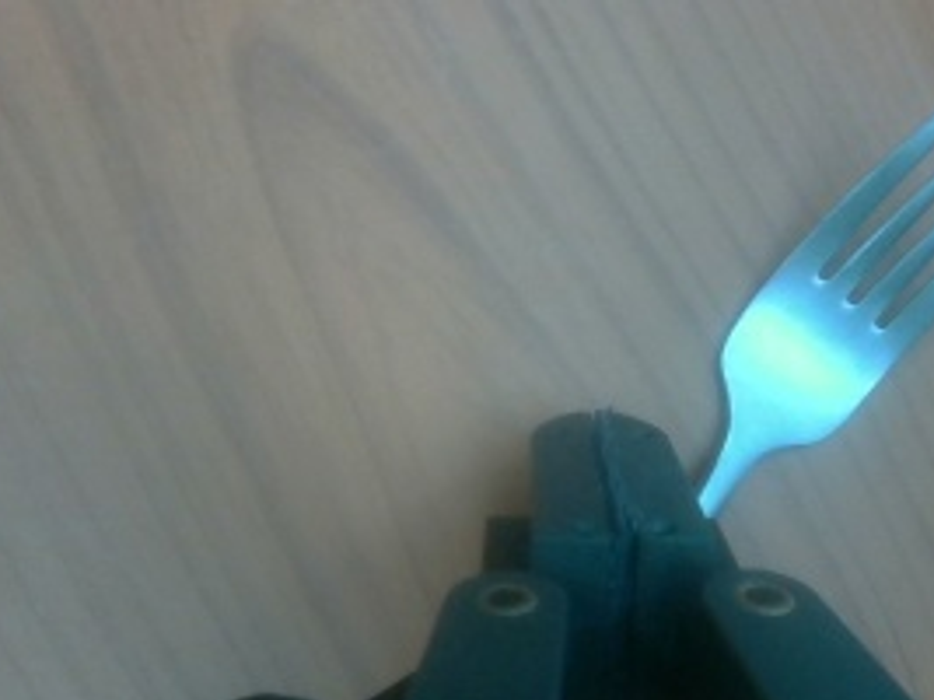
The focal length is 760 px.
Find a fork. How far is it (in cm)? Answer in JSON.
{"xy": [837, 320], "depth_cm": 12.1}
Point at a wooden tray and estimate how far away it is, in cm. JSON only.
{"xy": [229, 253], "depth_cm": 11.0}
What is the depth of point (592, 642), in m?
0.079
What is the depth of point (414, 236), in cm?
11.3
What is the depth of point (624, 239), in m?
0.117
